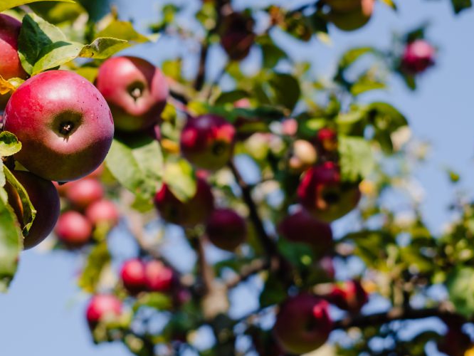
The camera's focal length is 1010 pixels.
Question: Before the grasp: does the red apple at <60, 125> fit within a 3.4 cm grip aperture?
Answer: no

